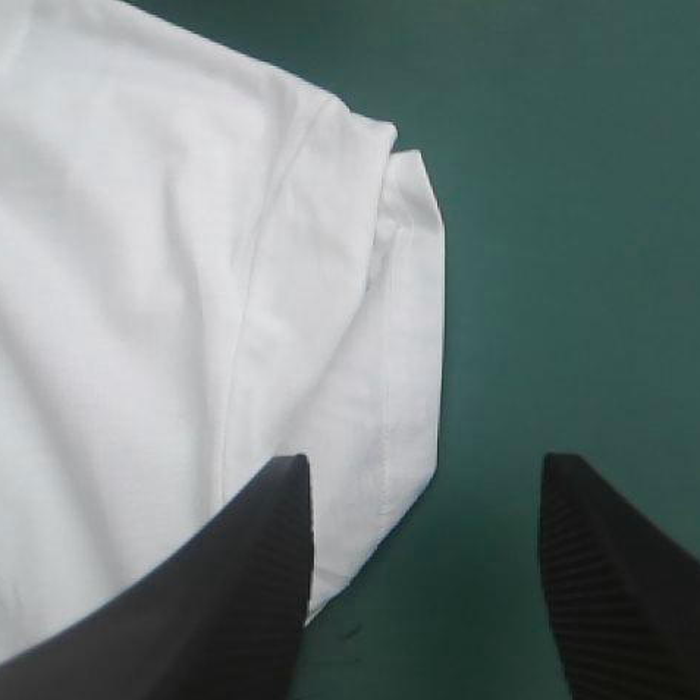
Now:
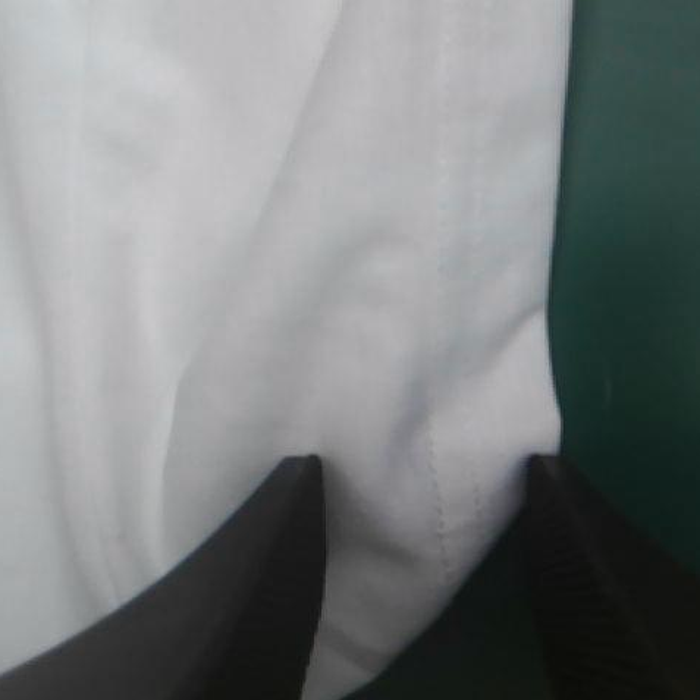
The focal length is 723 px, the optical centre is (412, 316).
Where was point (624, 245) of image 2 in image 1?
[464, 410]
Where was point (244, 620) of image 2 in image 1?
on the gripper
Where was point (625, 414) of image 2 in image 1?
[465, 479]
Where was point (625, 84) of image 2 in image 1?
[464, 350]
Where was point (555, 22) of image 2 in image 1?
[439, 326]
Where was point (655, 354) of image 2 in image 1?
[476, 454]
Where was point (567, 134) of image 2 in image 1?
[442, 366]
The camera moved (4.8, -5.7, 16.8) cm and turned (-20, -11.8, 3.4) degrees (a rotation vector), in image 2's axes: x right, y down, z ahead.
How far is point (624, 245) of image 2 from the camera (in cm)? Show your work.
In image 1: (464, 410)
Lens distortion: small
Corrected for the turn = (464, 410) rotated by (20, 11.8, -3.4) degrees = (620, 144)
Parallax in y = 144 − 245 = -101 px
Pixels from centre = 144 − 316 = -172 px
Depth = (focal length × move down − pixels from centre × move ahead) / parallax = (723 × (-5.7) − (-172) × 16.8) / (-101) = (-4121.1 − (-2889.6)) / (-101) = -1231.5 / (-101) = 12.2 cm
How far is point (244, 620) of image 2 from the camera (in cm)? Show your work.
In image 1: it moves with the camera, so can't triangulate
Depth by eye ≈ 7.4 cm
